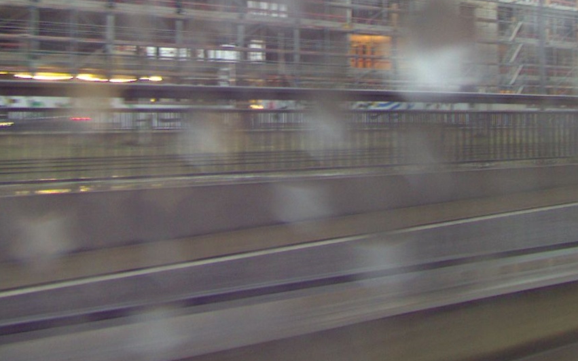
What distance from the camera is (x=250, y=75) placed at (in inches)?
2460

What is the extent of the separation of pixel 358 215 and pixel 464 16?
213ft

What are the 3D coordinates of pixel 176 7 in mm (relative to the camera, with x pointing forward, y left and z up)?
(48485, 8439, 12371)

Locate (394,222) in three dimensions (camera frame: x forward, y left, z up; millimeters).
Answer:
(9610, -1432, -543)

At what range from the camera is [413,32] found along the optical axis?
62.5m

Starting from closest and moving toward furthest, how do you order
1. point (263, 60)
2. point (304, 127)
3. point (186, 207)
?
point (186, 207)
point (304, 127)
point (263, 60)

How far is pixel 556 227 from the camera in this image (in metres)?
4.36

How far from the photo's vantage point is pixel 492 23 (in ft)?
224

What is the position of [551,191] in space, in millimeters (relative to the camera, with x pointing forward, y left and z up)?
(4257, -1564, -46)

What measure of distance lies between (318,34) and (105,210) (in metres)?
54.0

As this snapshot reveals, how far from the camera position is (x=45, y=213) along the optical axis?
312 inches

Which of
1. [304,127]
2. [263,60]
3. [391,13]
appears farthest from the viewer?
[391,13]

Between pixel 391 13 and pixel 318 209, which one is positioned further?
pixel 391 13

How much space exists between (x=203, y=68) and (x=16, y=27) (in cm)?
1398

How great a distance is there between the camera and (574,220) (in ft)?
14.6

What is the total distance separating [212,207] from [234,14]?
1657 inches

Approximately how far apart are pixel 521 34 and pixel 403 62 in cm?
1689

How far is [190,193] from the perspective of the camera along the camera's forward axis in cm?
907

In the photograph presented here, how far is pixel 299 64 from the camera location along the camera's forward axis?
181 ft

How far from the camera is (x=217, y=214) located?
9.30m

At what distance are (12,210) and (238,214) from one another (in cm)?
313

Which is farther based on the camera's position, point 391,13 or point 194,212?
point 391,13

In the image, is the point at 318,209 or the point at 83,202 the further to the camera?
the point at 318,209
